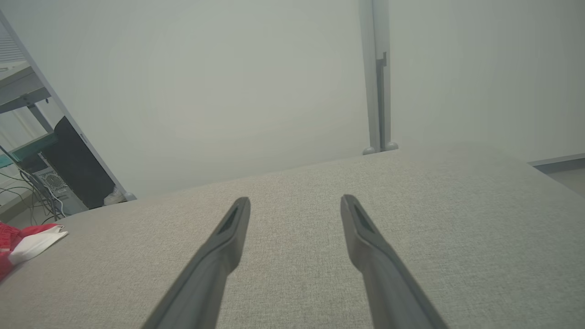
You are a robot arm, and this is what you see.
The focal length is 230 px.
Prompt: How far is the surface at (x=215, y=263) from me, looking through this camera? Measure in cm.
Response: Along the camera's viewing axis, the surface at (x=215, y=263) is 7.7 cm out.

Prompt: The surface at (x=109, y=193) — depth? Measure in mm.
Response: The distance from the camera to the surface at (x=109, y=193) is 1290 mm.

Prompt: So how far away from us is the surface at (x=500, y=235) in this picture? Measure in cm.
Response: In camera coordinates, the surface at (x=500, y=235) has a depth of 22.3 cm.

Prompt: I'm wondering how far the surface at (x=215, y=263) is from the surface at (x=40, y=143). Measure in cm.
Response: The actual distance between the surface at (x=40, y=143) and the surface at (x=215, y=263) is close to 150.3 cm.

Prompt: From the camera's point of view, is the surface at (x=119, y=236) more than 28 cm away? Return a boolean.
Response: True

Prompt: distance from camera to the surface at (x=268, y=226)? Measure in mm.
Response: The z-distance from the camera to the surface at (x=268, y=226) is 314 mm.

